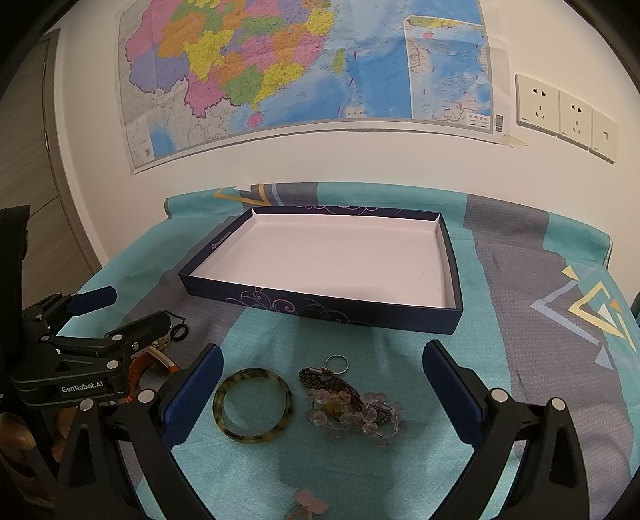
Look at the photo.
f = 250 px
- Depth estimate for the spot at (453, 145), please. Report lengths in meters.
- 0.30 meters
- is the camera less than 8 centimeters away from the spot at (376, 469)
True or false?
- false
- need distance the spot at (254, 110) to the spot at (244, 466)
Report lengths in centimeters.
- 50 centimeters
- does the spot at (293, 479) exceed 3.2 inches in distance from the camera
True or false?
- true
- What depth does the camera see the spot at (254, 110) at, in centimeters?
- 36 centimeters
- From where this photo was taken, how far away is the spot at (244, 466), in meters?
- 0.12 meters
